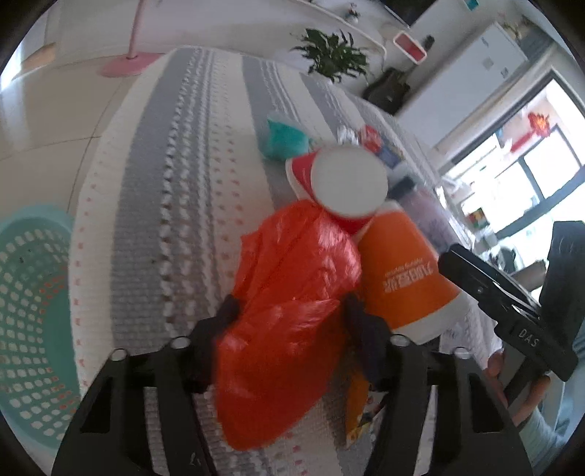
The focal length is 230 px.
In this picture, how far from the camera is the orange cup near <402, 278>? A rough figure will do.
In this image, the depth of the orange cup near <402, 278> is roughly 14 centimetres.

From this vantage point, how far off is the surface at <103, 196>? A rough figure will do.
The surface at <103, 196> sits 11 centimetres from the camera.

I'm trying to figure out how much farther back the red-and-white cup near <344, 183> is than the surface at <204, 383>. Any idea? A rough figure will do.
The red-and-white cup near <344, 183> is farther from the camera than the surface at <204, 383> by 6 centimetres.

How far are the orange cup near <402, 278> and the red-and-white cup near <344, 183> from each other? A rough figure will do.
Measured in 3D, the distance from the orange cup near <402, 278> to the red-and-white cup near <344, 183> is 8 centimetres.

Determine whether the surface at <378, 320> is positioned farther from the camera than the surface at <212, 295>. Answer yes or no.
no

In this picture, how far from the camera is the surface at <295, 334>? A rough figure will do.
From where the picture was taken, the surface at <295, 334> is about 8 centimetres away.

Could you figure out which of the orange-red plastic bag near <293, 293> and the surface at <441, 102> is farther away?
In terms of distance to the camera, between the orange-red plastic bag near <293, 293> and the surface at <441, 102> the larger belongs to the surface at <441, 102>.

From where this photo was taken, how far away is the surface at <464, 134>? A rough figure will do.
The depth of the surface at <464, 134> is 147 centimetres.

